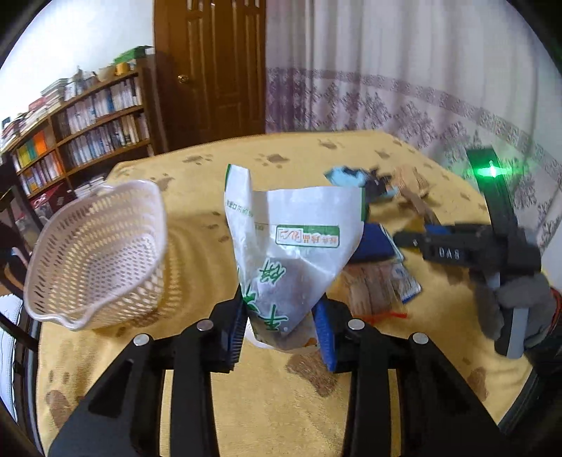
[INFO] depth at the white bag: 9.8 centimetres.
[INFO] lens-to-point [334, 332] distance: 7.5 centimetres.
